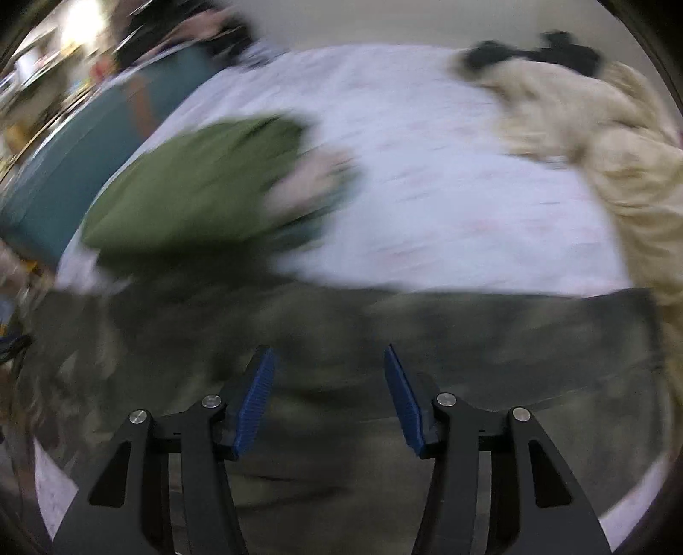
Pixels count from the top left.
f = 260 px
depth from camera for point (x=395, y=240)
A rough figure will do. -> 24 centimetres
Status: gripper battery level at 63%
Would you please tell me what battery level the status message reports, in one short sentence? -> The gripper battery level is 63%.
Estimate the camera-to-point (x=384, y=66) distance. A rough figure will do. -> 54 centimetres
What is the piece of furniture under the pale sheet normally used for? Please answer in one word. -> Sleeping
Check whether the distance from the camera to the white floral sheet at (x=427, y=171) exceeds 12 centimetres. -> yes
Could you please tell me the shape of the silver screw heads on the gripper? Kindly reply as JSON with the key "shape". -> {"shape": "round"}
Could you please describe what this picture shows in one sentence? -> A black two-fingered gripper with blue pads is held over a bed with a pale patterned sheet, a dark camouflage-like cloth, a green bundle of fabric and some cream-coloured fabric.
